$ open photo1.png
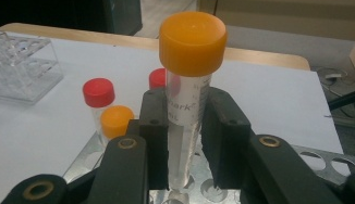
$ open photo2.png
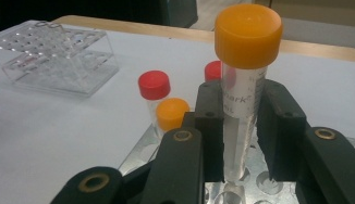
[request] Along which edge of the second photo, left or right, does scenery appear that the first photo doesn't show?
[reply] left
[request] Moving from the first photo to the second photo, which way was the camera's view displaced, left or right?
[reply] left
